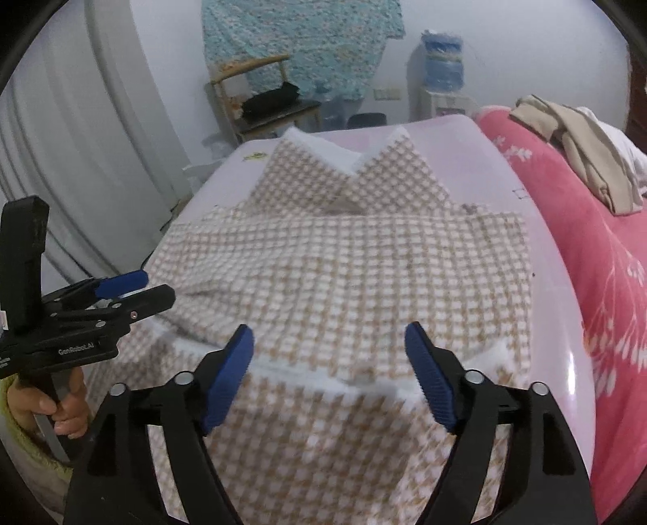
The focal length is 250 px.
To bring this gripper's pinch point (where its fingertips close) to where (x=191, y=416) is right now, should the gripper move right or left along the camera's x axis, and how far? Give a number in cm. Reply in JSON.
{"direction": "left", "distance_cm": 4.1}

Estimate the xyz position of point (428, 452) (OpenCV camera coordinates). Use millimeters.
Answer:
(62, 116, 114)

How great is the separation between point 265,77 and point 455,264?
174.0cm

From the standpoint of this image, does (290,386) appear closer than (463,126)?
Yes

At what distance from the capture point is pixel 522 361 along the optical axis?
0.125 m

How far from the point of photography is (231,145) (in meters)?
1.552

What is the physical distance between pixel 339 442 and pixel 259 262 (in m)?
0.170

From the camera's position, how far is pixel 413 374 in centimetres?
14.0

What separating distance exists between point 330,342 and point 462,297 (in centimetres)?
10.6

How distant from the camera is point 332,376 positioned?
14.8cm

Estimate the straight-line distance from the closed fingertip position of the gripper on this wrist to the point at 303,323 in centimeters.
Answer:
5.9

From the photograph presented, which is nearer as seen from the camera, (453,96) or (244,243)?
(244,243)

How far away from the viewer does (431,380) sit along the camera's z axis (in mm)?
79

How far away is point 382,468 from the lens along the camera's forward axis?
0.113m

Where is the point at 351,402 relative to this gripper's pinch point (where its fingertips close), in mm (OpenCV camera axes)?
(13, 47, 7)

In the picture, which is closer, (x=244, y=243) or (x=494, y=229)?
(x=494, y=229)

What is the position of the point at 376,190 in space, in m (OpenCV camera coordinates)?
(0.052, -0.084, 0.261)

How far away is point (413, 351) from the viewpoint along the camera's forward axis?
0.334 ft

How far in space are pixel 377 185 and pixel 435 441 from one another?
0.805ft

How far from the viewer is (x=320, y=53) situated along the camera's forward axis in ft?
3.860

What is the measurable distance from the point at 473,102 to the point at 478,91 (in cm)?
12.3

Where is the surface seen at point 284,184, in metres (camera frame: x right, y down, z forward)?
(-0.055, -0.102, 0.296)

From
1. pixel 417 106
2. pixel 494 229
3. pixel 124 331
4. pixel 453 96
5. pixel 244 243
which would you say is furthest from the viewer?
pixel 417 106

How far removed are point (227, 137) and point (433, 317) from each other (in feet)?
6.093

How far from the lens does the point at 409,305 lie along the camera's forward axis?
177 millimetres

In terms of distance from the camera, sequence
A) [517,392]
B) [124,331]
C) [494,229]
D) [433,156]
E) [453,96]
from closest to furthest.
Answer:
[517,392] → [124,331] → [494,229] → [433,156] → [453,96]

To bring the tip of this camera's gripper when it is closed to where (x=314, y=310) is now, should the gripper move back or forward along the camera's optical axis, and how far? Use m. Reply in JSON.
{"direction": "forward", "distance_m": 0.062}
